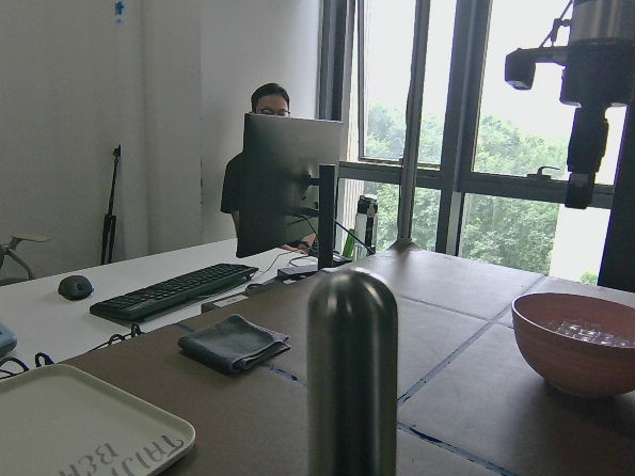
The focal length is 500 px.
1. Which is closer to where the photo was taken from, the spot at (506, 381) or the spot at (408, 474)?
It looks like the spot at (408, 474) is nearer.
2. Ranking the spot at (581, 37) and the spot at (26, 350) by distance from the camera, which comes out farther?
The spot at (26, 350), I'd say.
3. Depth estimate for the spot at (491, 338), please.
Somewhere near 0.825 m.
4. What depth would a depth sensor at the camera report for the spot at (520, 401)?
It's 0.634 m away.
5. I want to know how far the spot at (257, 377) is from the camera.
It's about 0.662 m away.
6. need distance the spot at (408, 474) to the spot at (26, 350)
Close to 0.742 m.
7. distance the spot at (506, 381) and the spot at (491, 338)
My estimate is 0.147 m.
